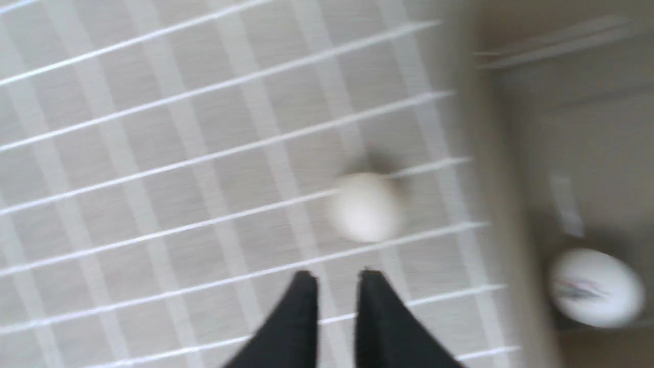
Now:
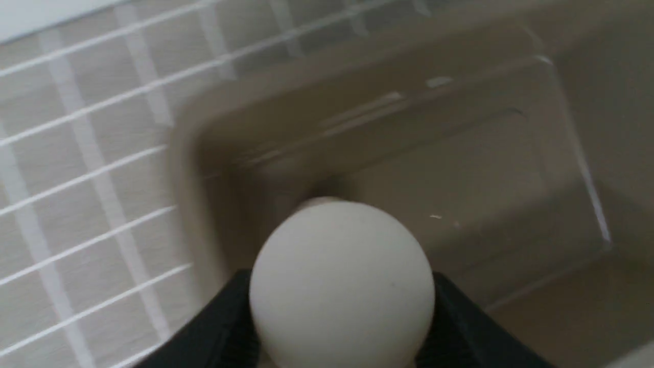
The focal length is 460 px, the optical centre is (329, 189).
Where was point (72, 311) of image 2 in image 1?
[329, 183]
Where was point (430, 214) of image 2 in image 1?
out of view
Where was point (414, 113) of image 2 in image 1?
out of view
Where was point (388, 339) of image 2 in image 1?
moved
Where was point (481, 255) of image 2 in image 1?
out of view
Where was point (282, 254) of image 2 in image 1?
moved
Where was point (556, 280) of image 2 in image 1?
out of view
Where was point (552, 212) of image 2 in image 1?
out of view
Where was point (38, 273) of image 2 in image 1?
[306, 139]
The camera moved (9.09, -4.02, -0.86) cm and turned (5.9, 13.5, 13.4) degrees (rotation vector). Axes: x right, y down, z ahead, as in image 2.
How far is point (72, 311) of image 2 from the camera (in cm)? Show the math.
Same point in image 1: (329, 183)
Lens distortion: small
Corrected for the turn = (329, 183) rotated by (-5.9, -13.5, -13.4) degrees = (223, 244)
Shift in x = 223 - 72 = 151 px
Pixels from centre = 223 - 329 = -106 px
Depth = (focal length * move right - pixels from centre * move ahead) / shift = (460 * 9.09 - (-106) * (-0.86)) / 151 = (4181.4 - 91.16) / 151 = 4090.24 / 151 = 27.1 cm
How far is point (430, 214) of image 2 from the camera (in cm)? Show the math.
Same point in image 1: out of view, so can't triangulate
Depth: about 31.1 cm
